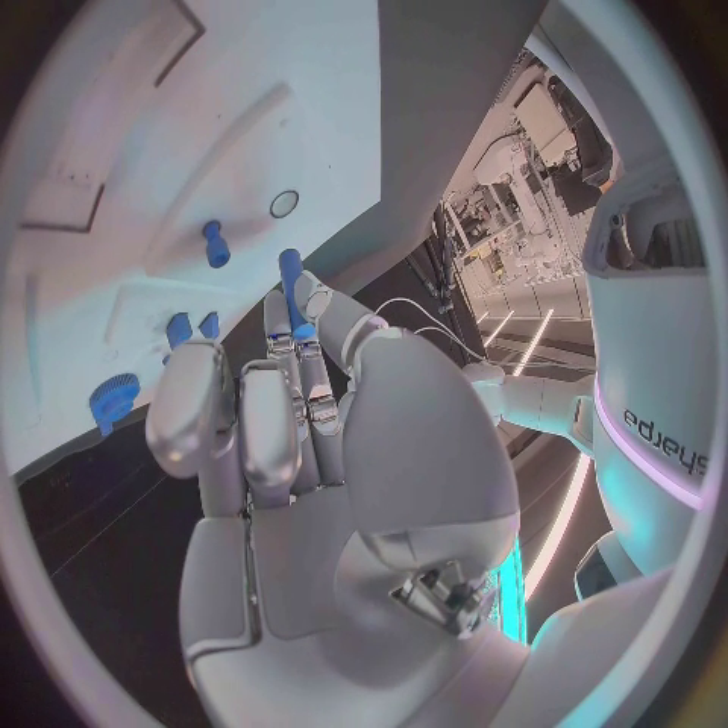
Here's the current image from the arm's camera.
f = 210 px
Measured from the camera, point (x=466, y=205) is 277.8 centimeters away.
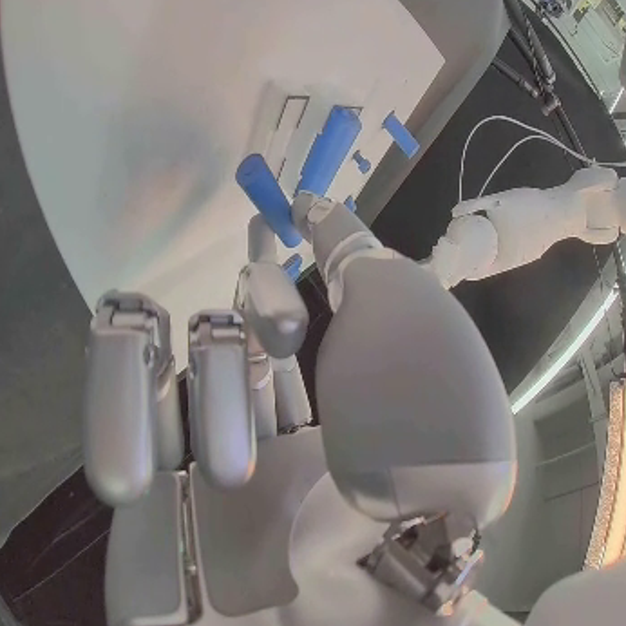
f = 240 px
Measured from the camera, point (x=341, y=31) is 10.0 centimeters away.
